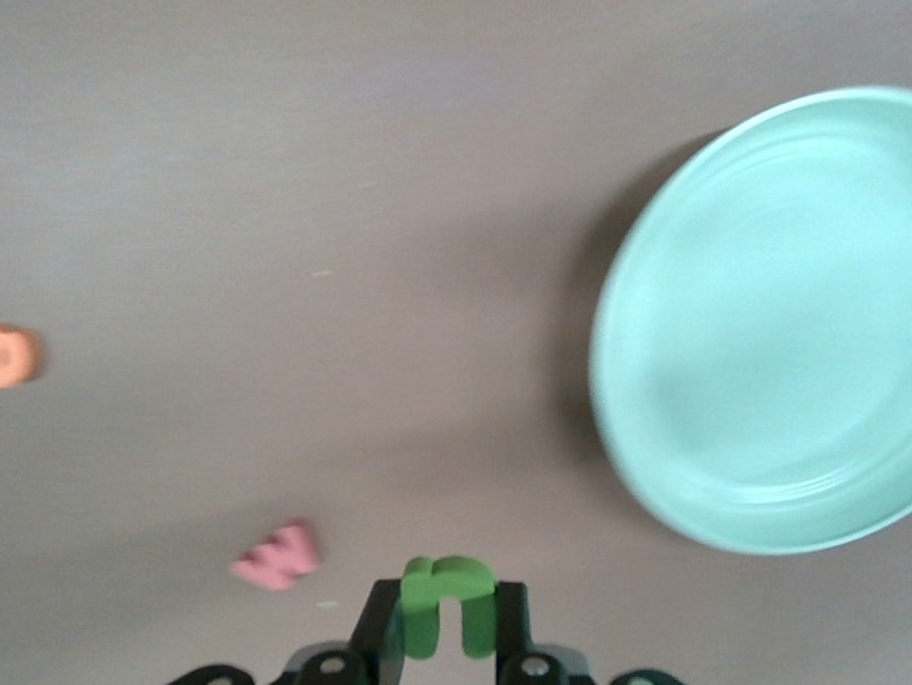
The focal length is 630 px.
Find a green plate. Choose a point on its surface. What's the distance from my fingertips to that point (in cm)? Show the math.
Where the fingertips would meet: pixel (452, 620), depth ≈ 16.4 cm
Green plate: pixel (802, 333), depth ≈ 28.2 cm
Forward = object depth - fingertip depth = 28.2 - 16.4 = 11.8 cm
Right of the fingertips ≈ 15.0 cm
Down from the fingertips ≈ -8.6 cm
Straight-line distance = √(forward² + right² + down²) = √(11.8² + 15.0² + (-8.6)²) = 20.9 cm
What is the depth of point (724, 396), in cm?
28.7
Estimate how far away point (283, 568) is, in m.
0.288
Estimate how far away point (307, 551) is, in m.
0.286
